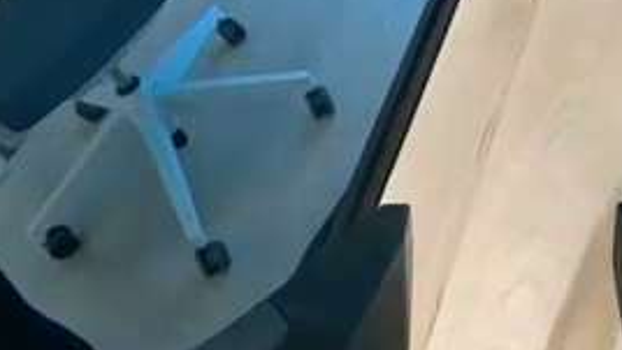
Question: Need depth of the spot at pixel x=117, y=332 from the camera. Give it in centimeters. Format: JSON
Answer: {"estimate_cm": 155}

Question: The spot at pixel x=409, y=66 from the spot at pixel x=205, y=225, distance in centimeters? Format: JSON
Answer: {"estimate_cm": 120}

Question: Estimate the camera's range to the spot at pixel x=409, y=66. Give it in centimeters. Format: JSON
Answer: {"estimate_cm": 45}

